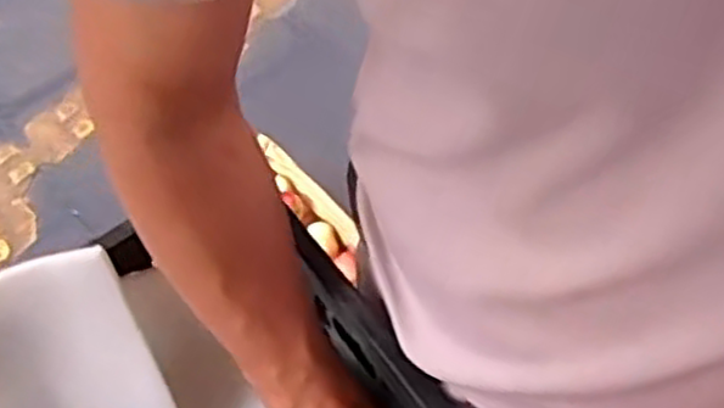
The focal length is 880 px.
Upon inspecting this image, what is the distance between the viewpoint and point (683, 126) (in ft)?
0.897

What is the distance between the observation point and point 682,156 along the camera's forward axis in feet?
0.930

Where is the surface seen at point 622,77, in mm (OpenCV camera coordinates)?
(77, -37, 265)

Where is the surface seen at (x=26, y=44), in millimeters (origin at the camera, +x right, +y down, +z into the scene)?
(-698, -331, 1801)

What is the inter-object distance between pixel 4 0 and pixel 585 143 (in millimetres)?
1874

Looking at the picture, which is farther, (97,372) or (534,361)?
(97,372)

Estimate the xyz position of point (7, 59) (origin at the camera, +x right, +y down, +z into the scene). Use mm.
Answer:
(-730, -298, 1783)

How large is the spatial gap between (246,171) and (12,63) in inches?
58.18

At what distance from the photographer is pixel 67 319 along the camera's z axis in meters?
0.555

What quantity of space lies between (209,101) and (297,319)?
147 mm

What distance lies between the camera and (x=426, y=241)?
0.415m

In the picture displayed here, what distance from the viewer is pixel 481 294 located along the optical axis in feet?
1.304

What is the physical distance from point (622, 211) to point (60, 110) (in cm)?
157.9

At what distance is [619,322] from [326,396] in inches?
9.20

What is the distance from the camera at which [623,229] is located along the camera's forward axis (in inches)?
12.70

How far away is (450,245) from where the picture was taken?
1.306 ft

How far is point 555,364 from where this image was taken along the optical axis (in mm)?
389

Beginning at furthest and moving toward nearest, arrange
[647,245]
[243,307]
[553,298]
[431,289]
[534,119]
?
[243,307] → [431,289] → [553,298] → [647,245] → [534,119]

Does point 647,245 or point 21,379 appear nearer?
point 647,245

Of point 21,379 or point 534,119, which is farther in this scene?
point 21,379

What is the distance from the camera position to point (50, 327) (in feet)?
1.815

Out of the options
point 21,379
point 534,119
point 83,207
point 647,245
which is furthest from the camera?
point 83,207

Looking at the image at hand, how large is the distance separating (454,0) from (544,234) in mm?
122
